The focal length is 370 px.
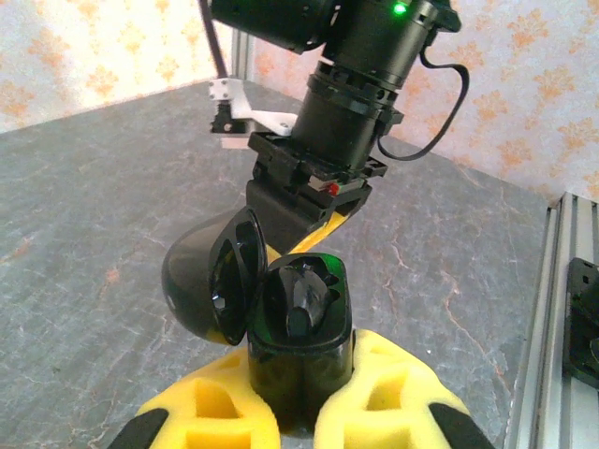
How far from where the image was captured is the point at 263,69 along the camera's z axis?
2.849ft

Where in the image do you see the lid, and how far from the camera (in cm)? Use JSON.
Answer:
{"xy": [211, 285], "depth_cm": 6.2}

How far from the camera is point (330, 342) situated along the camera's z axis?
6.4 centimetres

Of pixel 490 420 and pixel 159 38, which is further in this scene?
pixel 159 38

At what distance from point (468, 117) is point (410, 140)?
11.7cm

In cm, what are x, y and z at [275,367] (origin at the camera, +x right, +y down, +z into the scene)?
(-0.3, 2.4, 6.3)

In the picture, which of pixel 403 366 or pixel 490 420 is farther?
pixel 490 420

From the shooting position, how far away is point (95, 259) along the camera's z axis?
0.37 meters

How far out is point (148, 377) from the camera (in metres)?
0.28

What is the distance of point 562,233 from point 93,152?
686 millimetres

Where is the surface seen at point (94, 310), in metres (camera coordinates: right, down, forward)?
(-0.176, 0.075, 0.323)

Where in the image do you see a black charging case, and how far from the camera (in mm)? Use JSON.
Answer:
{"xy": [301, 360], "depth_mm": 62}

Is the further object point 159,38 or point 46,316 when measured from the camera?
point 159,38

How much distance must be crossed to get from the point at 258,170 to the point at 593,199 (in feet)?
2.12

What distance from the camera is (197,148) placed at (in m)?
0.57

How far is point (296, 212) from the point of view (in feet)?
0.81

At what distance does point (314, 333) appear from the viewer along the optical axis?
6.6 centimetres

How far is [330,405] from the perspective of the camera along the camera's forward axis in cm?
6.1

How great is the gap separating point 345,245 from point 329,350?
1.250 ft
